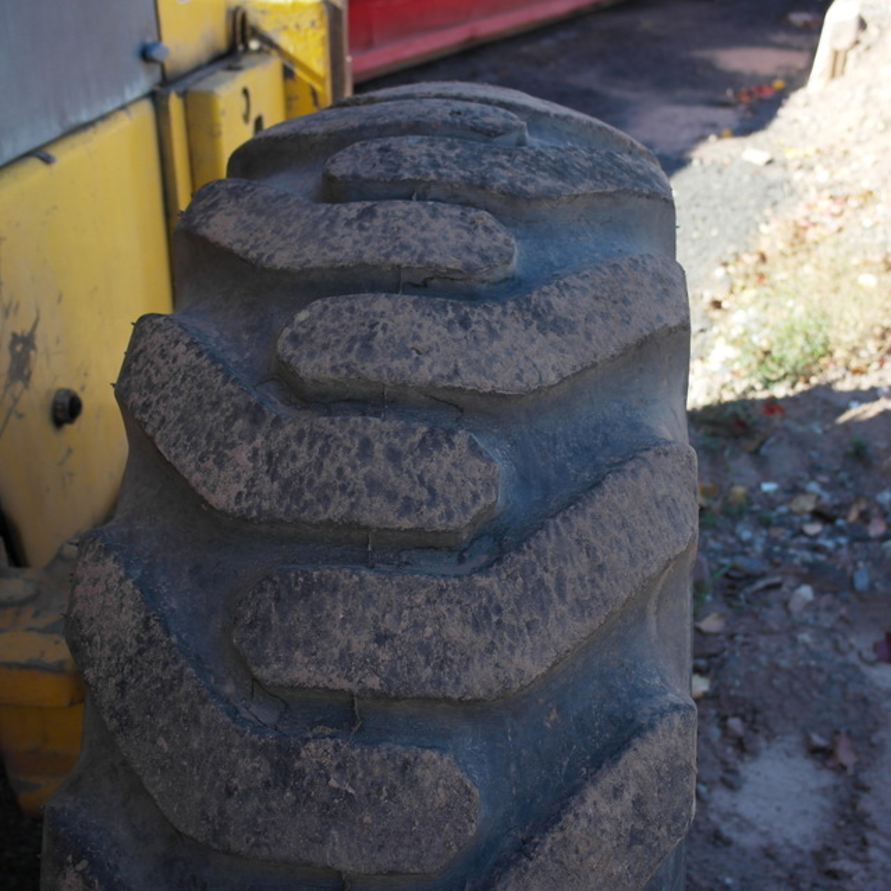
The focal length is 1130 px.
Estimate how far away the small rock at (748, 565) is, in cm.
238.7
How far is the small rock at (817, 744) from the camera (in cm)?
187.7
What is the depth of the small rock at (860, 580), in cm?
229.1
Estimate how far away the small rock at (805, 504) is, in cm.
255.9
